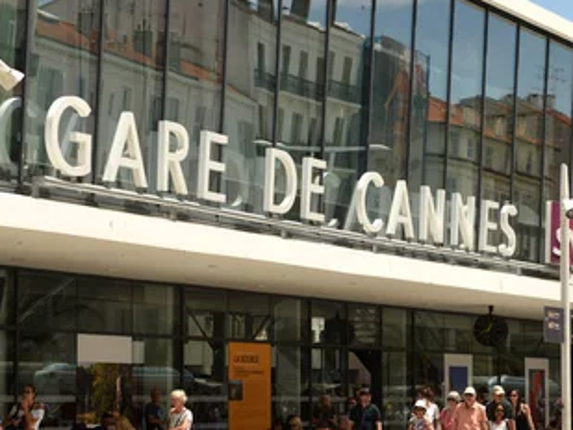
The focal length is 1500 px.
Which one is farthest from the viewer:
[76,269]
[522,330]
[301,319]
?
[522,330]

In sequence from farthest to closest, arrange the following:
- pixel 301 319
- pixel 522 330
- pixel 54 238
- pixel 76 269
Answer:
pixel 522 330
pixel 301 319
pixel 76 269
pixel 54 238

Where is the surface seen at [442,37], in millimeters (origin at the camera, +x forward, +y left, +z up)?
(27547, -2846, 3234)

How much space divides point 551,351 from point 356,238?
1339 cm

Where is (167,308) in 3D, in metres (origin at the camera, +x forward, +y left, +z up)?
(25.34, 1.99, -1.57)

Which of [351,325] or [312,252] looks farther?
[351,325]

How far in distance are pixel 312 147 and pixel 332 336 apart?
5.95 meters

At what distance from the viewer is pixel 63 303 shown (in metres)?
23.3

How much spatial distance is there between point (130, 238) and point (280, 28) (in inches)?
213

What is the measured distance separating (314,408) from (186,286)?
4280 millimetres

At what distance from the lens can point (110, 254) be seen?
21.1 m

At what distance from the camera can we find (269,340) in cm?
2748

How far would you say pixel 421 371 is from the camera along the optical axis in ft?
104

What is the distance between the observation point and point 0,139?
62.6 feet

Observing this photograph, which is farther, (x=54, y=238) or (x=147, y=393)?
(x=147, y=393)

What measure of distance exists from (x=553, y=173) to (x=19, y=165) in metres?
15.4

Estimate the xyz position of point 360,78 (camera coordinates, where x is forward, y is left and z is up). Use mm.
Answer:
(25446, -1251, 2294)

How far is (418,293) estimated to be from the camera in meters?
28.1

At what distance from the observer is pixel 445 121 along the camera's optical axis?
27.6 metres

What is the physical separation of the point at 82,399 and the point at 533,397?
1522 centimetres

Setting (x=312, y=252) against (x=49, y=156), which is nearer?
(x=49, y=156)

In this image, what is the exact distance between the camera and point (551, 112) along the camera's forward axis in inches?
1238

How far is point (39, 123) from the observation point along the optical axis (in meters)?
19.6
